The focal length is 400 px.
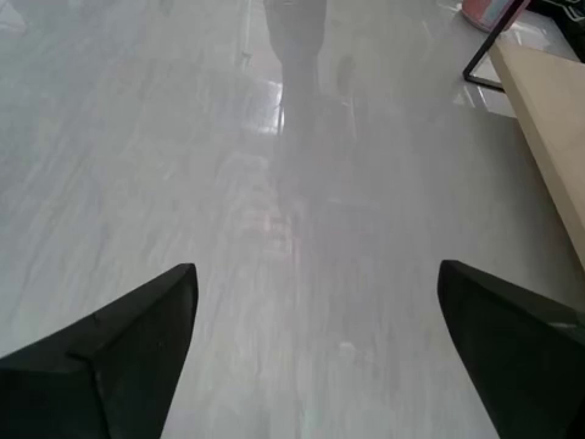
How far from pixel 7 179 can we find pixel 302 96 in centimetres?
22.0

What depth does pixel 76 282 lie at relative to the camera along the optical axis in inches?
7.78

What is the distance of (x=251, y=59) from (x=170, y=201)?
168 mm

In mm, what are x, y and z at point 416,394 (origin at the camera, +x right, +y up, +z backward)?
(67, -95, -215)

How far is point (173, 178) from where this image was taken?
0.250 m

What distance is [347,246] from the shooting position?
258mm

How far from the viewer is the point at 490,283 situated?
0.090 m

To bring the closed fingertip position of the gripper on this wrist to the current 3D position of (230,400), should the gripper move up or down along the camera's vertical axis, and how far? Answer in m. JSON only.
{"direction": "down", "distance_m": 0.068}

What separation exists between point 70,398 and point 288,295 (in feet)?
0.583

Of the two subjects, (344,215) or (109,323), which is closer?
(109,323)

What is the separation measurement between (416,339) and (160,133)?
0.694ft

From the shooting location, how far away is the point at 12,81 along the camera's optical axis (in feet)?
0.844

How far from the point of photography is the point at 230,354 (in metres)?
0.200

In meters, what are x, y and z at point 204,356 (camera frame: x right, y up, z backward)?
(-0.044, -0.069, -0.195)

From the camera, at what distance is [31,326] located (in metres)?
0.181

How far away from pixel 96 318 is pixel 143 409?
20 millimetres

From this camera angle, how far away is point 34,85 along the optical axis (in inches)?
10.25

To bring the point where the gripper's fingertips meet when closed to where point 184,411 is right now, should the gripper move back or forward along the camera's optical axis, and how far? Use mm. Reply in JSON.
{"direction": "forward", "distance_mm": 70}

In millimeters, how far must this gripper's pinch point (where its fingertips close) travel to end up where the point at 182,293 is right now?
38

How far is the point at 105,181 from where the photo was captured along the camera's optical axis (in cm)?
23.5

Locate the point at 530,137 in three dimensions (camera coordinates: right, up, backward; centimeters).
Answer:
(19.0, 6.6, -31.7)

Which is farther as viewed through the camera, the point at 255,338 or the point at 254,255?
the point at 254,255

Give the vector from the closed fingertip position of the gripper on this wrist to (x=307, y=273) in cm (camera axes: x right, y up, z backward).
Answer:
(0.2, -1.4, -12.9)

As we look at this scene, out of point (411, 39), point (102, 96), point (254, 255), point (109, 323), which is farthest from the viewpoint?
point (411, 39)

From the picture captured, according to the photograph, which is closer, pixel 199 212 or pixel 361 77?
pixel 199 212

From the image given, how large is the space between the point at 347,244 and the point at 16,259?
18.8 centimetres

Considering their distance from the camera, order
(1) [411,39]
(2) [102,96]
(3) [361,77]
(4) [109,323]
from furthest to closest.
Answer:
(1) [411,39]
(3) [361,77]
(2) [102,96]
(4) [109,323]
